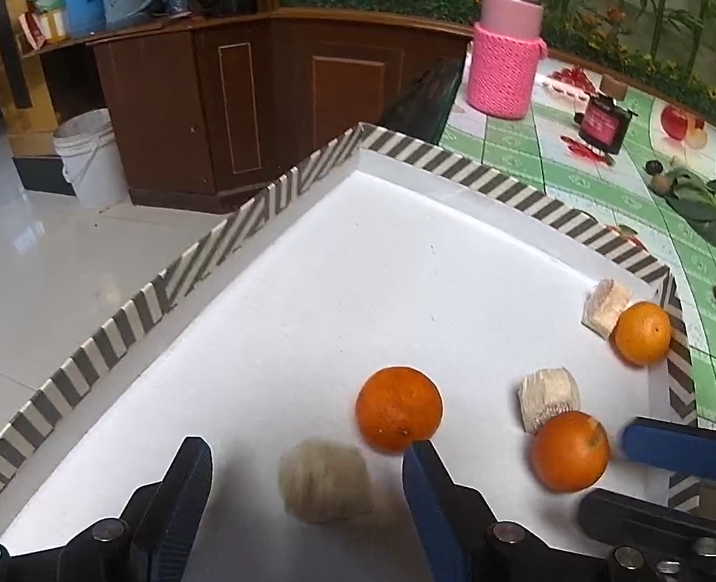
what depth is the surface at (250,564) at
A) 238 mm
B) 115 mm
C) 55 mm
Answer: B) 115 mm
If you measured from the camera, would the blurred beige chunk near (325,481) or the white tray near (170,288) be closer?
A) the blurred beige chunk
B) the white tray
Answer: A) the blurred beige chunk
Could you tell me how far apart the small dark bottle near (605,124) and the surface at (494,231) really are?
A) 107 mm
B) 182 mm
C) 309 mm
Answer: C) 309 mm
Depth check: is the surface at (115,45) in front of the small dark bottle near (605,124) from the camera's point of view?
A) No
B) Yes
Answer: A) No
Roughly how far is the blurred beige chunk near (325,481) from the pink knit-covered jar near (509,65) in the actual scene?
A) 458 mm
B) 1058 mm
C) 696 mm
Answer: A) 458 mm
